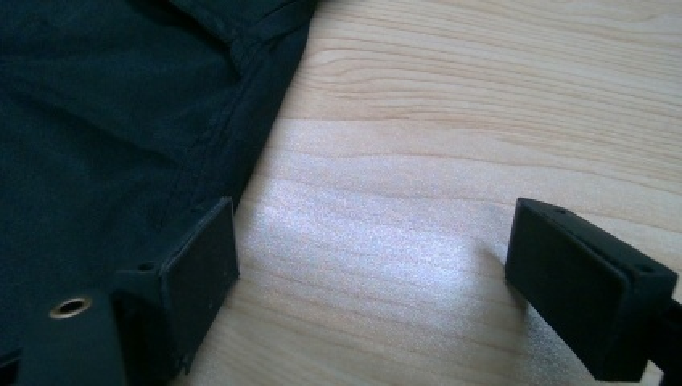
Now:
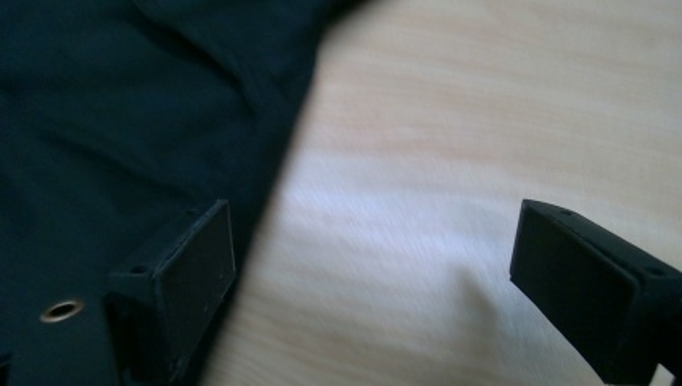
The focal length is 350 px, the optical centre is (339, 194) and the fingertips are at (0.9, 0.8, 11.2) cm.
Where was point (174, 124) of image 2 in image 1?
[158, 89]
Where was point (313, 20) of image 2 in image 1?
out of view
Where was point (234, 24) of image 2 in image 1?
out of view
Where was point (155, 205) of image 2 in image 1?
[135, 169]
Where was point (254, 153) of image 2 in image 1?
[241, 117]
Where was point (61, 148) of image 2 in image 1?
[38, 112]
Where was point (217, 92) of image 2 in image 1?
[205, 58]
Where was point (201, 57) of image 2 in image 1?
[189, 24]
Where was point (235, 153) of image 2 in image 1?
[221, 118]
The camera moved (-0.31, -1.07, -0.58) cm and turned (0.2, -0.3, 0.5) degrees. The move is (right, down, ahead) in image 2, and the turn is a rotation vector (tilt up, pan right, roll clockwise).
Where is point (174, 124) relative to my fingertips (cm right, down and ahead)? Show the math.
Same point in image 1: (158, 89)
Lens distortion: small
Without the rotation = (158, 89) rotated by (-0.2, 0.3, -0.5) degrees = (160, 92)
Disparity in y = 92 - 124 = -32 px
Pixels from centre = 92 - 194 = -102 px
Depth = (focal length * move down - pixels from centre * move ahead) / disparity = (350 * (-1.07) - (-102) * (-0.58)) / (-32) = (-374.5 - 59.16) / (-32) = -433.66 / (-32) = 13.6 cm
Right of the camera = (x - centre x) * depth / focal length = (174 - 339) * 13.6 / 350 = -6.4 cm
Down from the camera = (y - centre y) * depth / focal length = (124 - 194) * 13.6 / 350 = -2.7 cm
Offset = (right, down, depth) - fingertips = (-6.4, -2.7, 13.6) - (0.9, 0.8, 11.2) = (-7.3, -3.5, 2.4) cm
Between the fingers? no
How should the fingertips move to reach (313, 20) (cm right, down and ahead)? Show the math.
Same point in image 1: out of view, so can't triangulate
Depth by eye ≈ 14.7 cm
Right of the camera = (x - centre x) * depth / focal length = (313 - 339) * 14.7 / 350 = -1.1 cm
Down from the camera = (y - centre y) * depth / focal length = (20 - 194) * 14.7 / 350 = -7.3 cm
Offset = (right, down, depth) - fingertips = (-1.1, -7.3, 14.7) - (0.9, 0.8, 11.2) = (-2.0, -8.1, 3.5) cm
Between the fingers? no
